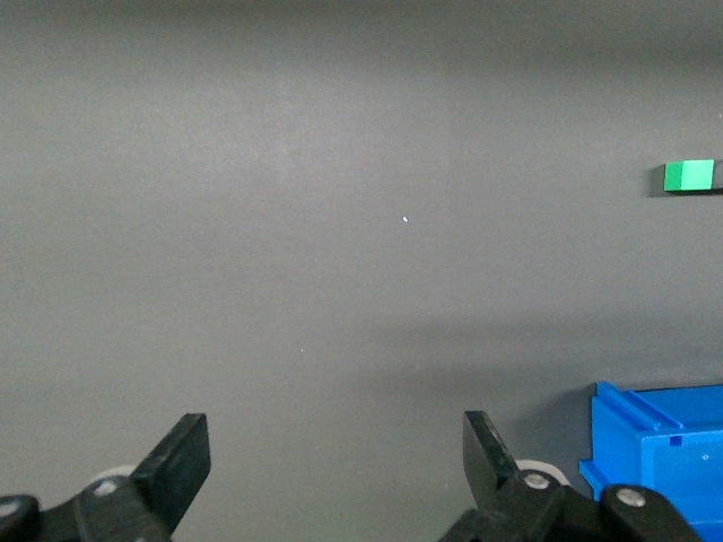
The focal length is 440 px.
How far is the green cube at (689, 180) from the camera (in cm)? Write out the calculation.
Physical size ≈ 3.8 cm
Edges: (689, 160), (689, 192)
Size in the image = 192 - 160 = 32 px
Depth = focal length · physical size / size in the image = 440 · 3.8 / 32 = 52.2 cm
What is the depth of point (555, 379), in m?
0.600
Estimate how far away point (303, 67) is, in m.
0.550
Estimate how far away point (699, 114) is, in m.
0.552
